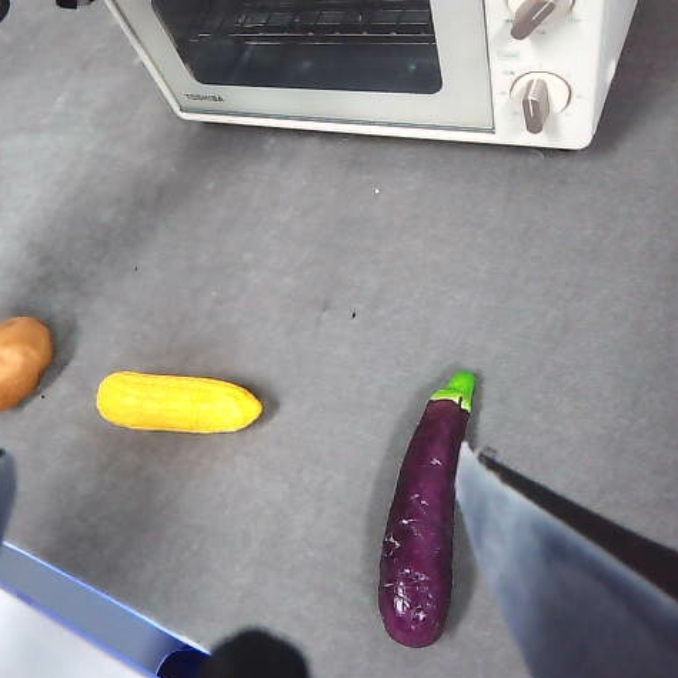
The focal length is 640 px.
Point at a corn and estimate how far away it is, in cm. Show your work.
Pixel: (137, 400)
Endpoints: (97, 397), (260, 411)
Size in pixels = √((260 − 97)² + (411 − 397)²) = 164 px
Real size ≈ 12.6 cm
Depth = focal length × real size ÷ size in pixels = 640 × 12.6 ÷ 164 = 49.2 cm
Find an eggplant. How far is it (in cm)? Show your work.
Pixel: (416, 560)
Endpoints: (407, 645), (436, 391)
Size in pixels = √((436 − 407)² + (645 − 391)²) = 256 px
Real size ≈ 15.1 cm
Depth = focal length × real size ÷ size in pixels = 640 × 15.1 ÷ 256 = 37.8 cm
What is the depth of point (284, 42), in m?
0.523
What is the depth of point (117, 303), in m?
0.577
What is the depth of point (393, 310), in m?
0.475
